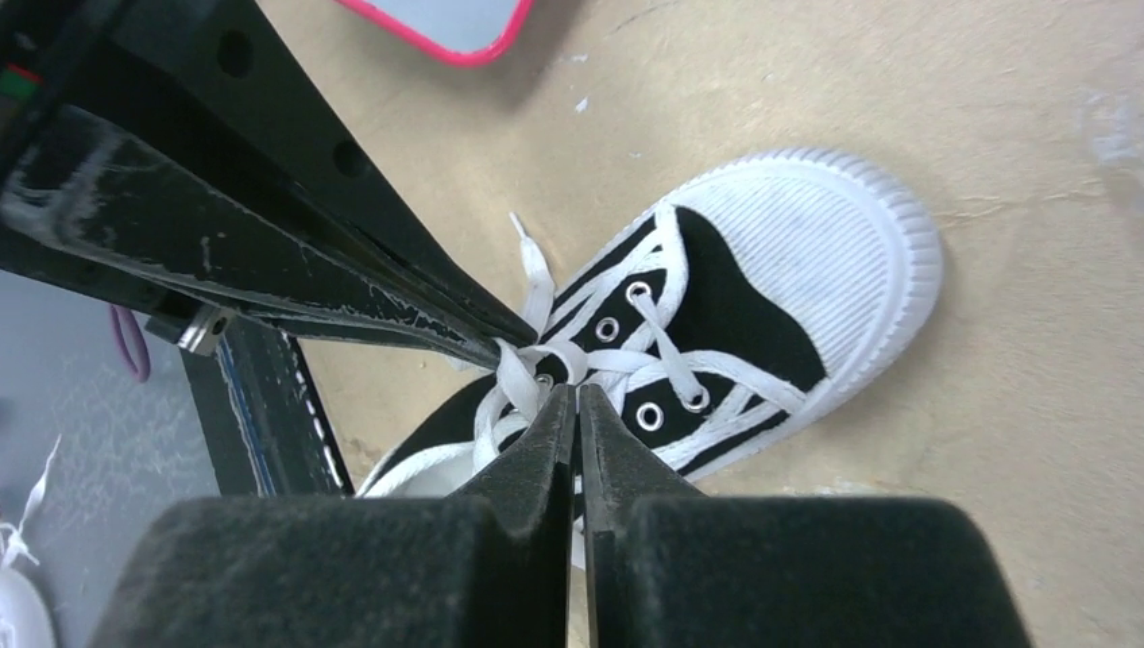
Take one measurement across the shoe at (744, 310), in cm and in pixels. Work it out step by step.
Physical size ≈ 16.5 cm
Edges: (456, 394), (941, 254)
Size in the image = sqrt((941 - 456)^2 + (394 - 254)^2) = 505 px
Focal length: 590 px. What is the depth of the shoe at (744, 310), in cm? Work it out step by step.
Depth = focal length * physical size / size in the image = 590 * 16.5 / 505 = 19.3 cm
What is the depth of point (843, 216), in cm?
16.4
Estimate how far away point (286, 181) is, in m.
0.122
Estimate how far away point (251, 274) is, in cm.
12.3
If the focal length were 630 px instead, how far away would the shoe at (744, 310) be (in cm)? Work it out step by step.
Depth = focal length * physical size / size in the image = 630 * 16.5 / 505 = 20.6 cm
